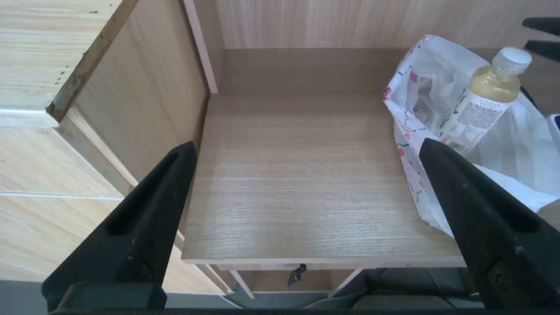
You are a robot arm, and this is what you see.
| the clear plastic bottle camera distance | 0.387 m |
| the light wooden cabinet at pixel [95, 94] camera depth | 0.259 m |
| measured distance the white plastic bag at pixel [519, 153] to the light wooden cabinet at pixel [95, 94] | 0.590 m |
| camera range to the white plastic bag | 0.466 m |
